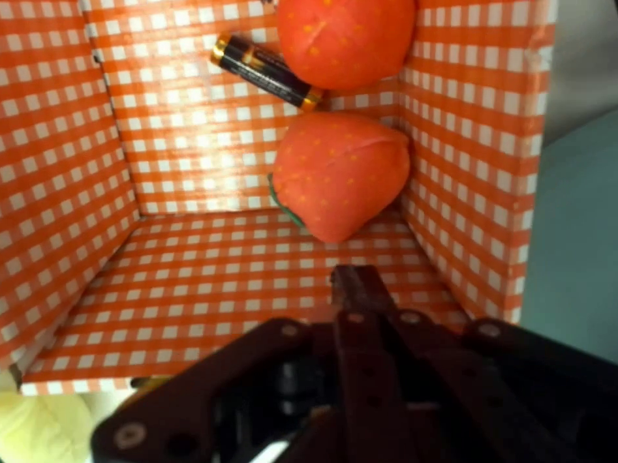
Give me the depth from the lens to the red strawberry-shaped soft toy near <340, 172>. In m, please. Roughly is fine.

approx. 0.19 meters

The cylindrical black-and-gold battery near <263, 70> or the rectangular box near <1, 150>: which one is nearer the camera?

the rectangular box

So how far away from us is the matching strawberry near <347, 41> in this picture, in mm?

approx. 177 millimeters

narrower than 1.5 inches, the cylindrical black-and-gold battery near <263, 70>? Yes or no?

yes

